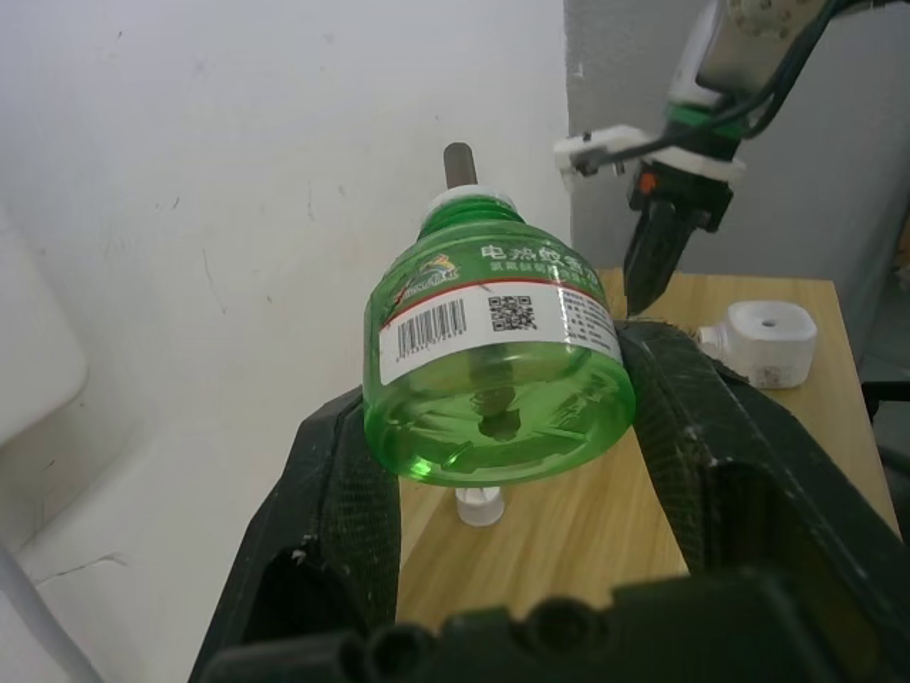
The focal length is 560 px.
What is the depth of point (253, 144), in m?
0.311
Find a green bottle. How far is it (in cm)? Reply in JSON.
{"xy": [498, 383], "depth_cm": 7.8}
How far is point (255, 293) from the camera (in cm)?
32.4
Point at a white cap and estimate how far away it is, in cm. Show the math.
Position in the image: (481, 505)
Opposite edges: (459, 507), (504, 505)
Span in the image = √((504 − 459)² + (507 − 505)²) = 45 px
Physical span ≈ 2.8 cm
Depth = focal length × physical span / span in the image = 560 × 2.8 / 45 = 34.8 cm
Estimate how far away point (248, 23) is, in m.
0.298
